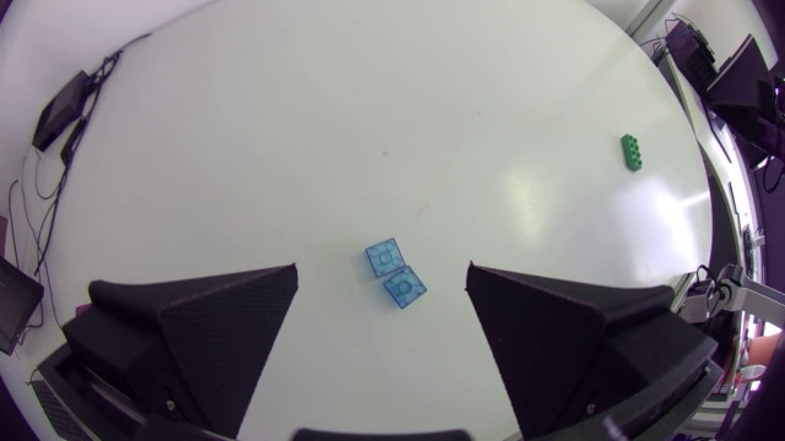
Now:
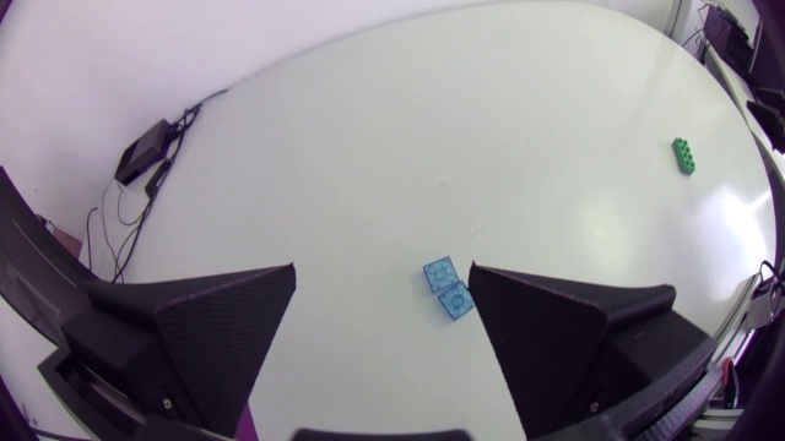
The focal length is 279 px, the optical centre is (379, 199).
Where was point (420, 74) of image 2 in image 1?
[367, 30]
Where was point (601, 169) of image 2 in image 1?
[549, 157]
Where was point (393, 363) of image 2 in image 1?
[339, 350]
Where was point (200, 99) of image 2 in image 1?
[120, 45]
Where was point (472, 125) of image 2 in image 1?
[421, 94]
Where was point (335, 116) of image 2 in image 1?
[267, 70]
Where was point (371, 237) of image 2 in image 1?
[306, 213]
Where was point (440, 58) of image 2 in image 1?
[391, 16]
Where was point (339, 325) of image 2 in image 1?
hidden
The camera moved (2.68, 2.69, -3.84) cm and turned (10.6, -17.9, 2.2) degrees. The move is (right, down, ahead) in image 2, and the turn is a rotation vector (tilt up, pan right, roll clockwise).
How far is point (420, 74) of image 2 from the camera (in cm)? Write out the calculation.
Match in image 1: (367, 30)
Lens distortion: too large to triangulate
Estimated depth ≈ 46.8 cm
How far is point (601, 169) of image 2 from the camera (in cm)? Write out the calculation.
Match in image 1: (549, 157)
Lens distortion: too large to triangulate
Estimated depth ≈ 30.1 cm
